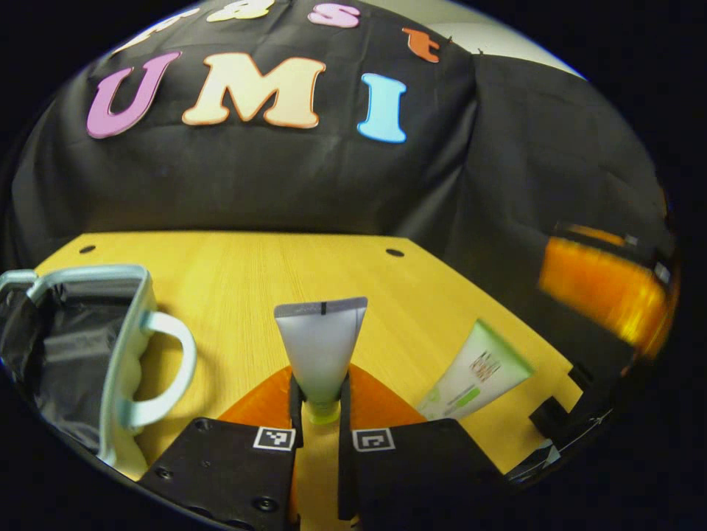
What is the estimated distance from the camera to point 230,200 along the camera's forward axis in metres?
0.54

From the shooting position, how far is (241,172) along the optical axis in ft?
1.66

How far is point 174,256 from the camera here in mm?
397

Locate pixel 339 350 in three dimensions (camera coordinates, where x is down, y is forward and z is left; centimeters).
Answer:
(3.9, 8.9, 0.5)

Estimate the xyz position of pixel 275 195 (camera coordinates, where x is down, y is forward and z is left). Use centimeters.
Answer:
(-21.6, 58.0, 20.6)

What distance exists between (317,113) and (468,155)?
58.5 cm

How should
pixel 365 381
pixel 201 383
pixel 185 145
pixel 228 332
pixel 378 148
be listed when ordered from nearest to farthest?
pixel 365 381 < pixel 201 383 < pixel 228 332 < pixel 185 145 < pixel 378 148

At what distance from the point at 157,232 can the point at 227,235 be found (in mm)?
222

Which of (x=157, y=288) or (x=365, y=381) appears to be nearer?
(x=365, y=381)

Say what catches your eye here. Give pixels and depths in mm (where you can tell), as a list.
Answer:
- white-and-green tube (478, 369): 126 mm
- suitcase (76, 347)

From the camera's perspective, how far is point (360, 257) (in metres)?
0.59

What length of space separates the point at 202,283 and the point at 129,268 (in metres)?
0.15

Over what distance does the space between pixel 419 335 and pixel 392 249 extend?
1.261 ft

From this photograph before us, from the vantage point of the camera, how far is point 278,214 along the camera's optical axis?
24.23 inches

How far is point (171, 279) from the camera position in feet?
1.06

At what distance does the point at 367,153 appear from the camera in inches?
23.73

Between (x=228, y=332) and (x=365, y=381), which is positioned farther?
(x=228, y=332)

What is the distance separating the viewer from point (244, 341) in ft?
0.84
